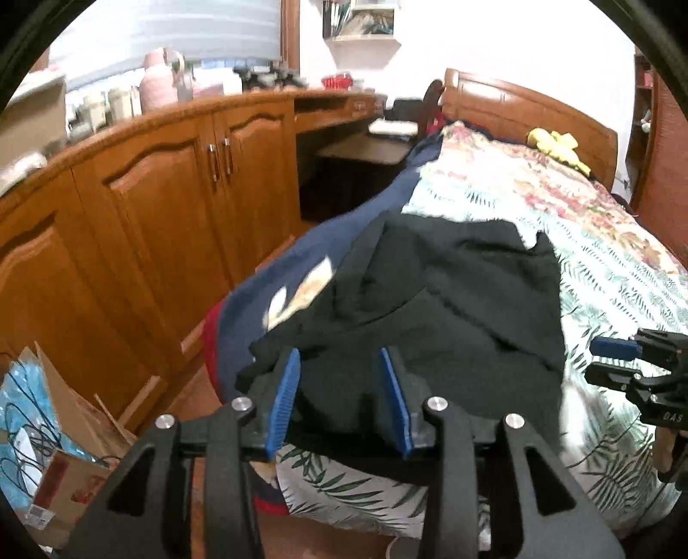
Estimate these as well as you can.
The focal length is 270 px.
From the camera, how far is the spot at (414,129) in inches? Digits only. 49.9
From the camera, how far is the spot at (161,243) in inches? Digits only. 20.4
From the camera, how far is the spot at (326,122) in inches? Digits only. 41.9
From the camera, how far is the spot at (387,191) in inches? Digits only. 23.0
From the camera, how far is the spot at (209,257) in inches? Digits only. 27.0
